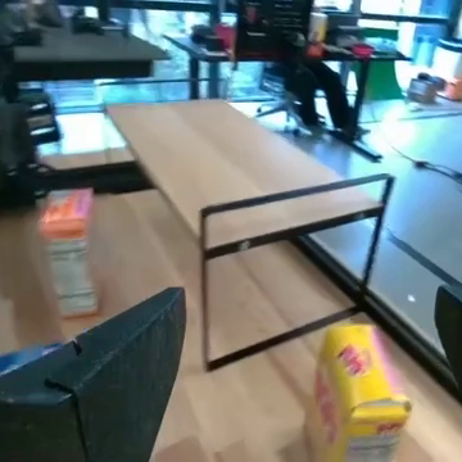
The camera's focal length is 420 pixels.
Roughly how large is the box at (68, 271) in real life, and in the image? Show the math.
Physical size ≈ 13.5 cm
Opposite edges: (65, 192), (70, 316)
Size in the image = sqrt((70 - 65)^2 + (316 - 192)^2) = 124 px
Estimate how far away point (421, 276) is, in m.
2.041
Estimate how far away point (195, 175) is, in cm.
45.5
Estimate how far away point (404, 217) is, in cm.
254.0
